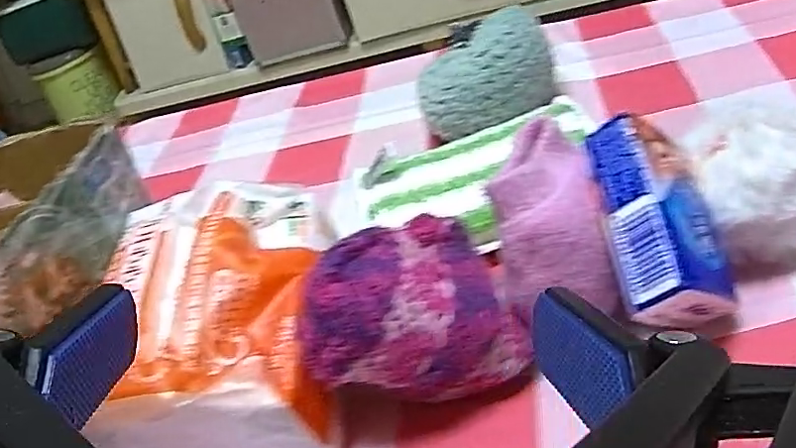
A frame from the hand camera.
Of the two ends of the x-interval covering the purple-and-pink knitted ball seen at (408,305) and the tissue pack, which, right or left, is set by the purple-and-pink knitted ball seen at (408,305)? Return JSON. Answer: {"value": "right"}
Suppose the tissue pack stays put and the purple-and-pink knitted ball seen at (408,305) gets nudged toward it. Seen from the camera, does the purple-and-pink knitted ball seen at (408,305) slide right or left? Return JSON. Answer: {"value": "left"}
Scanning this photo from top to bottom, which of the blue packet seen at (656,235) or the purple-and-pink knitted ball seen at (408,305) do you reach last? Return JSON. Answer: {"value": "the purple-and-pink knitted ball"}
Pulling the blue packet seen at (656,235) toward the side edge of the photo it's farthest from: right or left? Return JSON. Answer: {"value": "left"}
